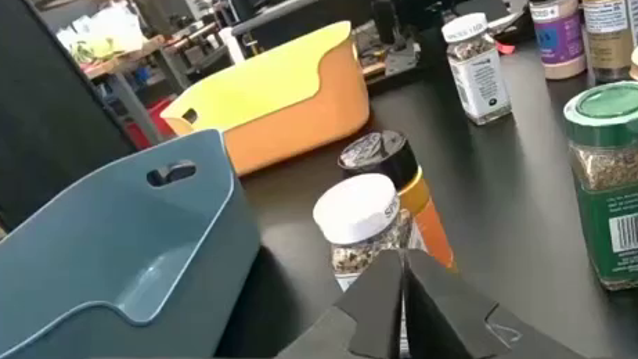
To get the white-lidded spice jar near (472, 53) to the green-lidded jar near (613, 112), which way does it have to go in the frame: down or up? down
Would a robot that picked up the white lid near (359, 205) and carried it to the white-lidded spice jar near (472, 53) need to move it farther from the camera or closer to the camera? farther
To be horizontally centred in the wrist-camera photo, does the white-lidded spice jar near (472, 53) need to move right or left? left
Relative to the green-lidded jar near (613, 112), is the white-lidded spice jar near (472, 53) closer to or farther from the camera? farther
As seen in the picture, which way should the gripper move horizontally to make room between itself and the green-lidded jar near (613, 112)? left
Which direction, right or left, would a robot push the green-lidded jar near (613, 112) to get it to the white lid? left
